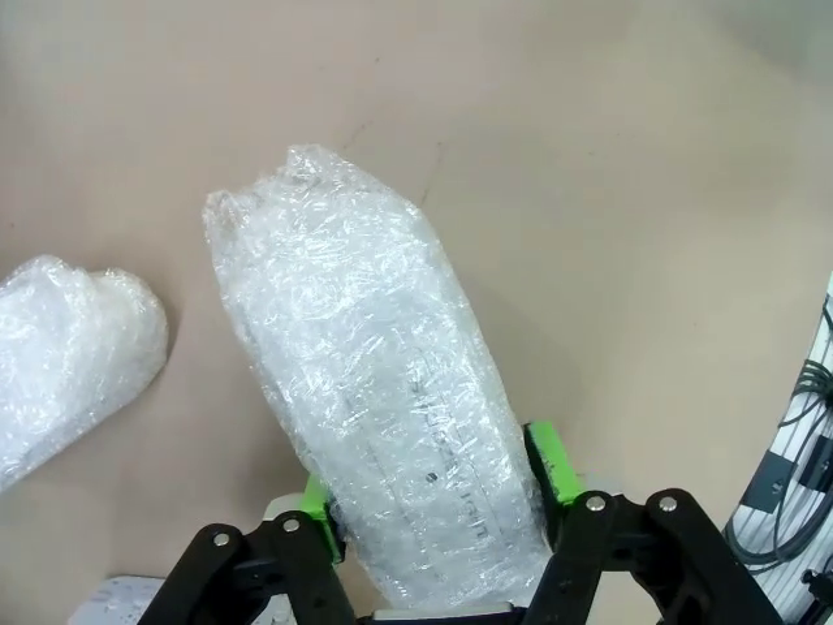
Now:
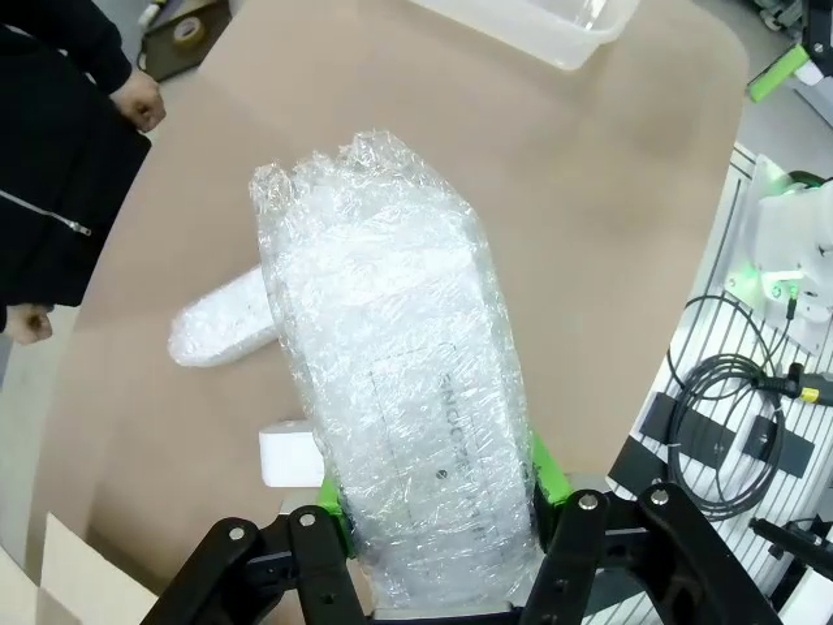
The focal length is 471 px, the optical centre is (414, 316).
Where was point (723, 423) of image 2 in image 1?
[781, 453]
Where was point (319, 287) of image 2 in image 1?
moved
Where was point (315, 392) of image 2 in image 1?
moved
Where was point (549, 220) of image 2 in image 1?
[598, 169]
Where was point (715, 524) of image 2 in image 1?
[755, 570]
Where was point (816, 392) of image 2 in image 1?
out of view
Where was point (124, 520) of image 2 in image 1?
out of view
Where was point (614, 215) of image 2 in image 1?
[717, 163]
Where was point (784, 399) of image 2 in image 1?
out of view
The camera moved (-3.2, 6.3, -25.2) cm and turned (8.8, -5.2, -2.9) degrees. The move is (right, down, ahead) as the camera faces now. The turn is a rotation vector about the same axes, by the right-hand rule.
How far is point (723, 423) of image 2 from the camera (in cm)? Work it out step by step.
Same point in image 1: (781, 453)
Lens distortion: too large to triangulate
Depth by eye ≈ 55.2 cm
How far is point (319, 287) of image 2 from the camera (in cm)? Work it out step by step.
Same point in image 1: it moved, so can't triangulate
Depth by eye ≈ 10.4 cm
